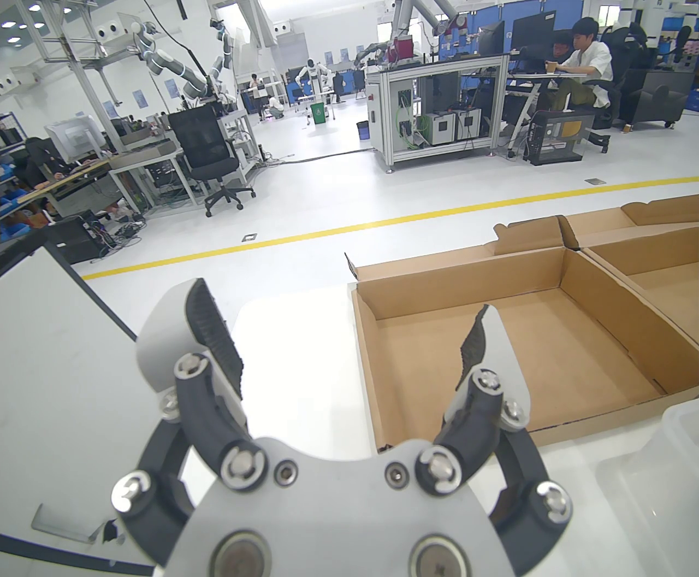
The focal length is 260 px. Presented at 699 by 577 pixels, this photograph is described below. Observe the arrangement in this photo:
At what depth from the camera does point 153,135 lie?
327.5 cm

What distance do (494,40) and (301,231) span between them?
2.87m

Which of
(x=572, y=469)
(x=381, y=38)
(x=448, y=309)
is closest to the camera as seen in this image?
(x=572, y=469)

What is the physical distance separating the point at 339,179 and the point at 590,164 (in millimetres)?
2509

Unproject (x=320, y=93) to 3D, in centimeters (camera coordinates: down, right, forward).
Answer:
(-425.9, -42.9, 542.1)

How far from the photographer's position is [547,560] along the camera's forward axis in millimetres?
179

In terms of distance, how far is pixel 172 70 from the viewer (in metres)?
2.49

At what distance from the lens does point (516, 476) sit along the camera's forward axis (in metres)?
0.07

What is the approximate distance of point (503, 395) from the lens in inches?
3.00

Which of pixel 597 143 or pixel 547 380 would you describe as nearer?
pixel 547 380

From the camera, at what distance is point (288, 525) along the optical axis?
50 mm

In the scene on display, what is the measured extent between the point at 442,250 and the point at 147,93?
486.0cm

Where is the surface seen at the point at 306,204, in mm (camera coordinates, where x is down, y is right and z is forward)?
(-896, -347, 2650)

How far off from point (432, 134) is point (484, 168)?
67.0cm

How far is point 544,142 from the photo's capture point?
2.42m

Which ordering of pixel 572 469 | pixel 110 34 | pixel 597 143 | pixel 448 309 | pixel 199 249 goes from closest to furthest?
pixel 572 469 → pixel 448 309 → pixel 199 249 → pixel 597 143 → pixel 110 34

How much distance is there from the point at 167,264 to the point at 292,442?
245.1cm

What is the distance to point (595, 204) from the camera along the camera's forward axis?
181.0 centimetres

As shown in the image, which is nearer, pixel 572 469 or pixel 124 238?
pixel 572 469

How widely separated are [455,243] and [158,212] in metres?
3.64

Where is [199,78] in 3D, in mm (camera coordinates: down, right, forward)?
(-2368, -1573, 2736)

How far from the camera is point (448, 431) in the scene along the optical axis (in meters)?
0.07

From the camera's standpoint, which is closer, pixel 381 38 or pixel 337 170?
pixel 337 170
